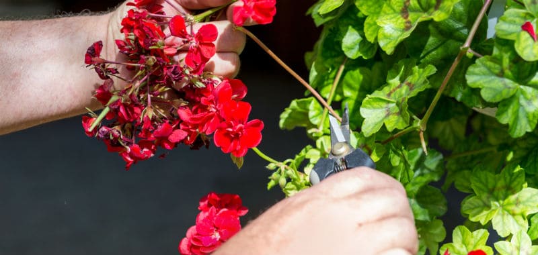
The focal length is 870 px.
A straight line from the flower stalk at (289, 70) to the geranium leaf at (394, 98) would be 9.9 centimetres long.
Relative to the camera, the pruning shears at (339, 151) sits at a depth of 70.2 centimetres.
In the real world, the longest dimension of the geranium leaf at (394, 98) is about 8.0 centimetres.
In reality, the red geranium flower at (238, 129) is 3.8 centimetres wide.
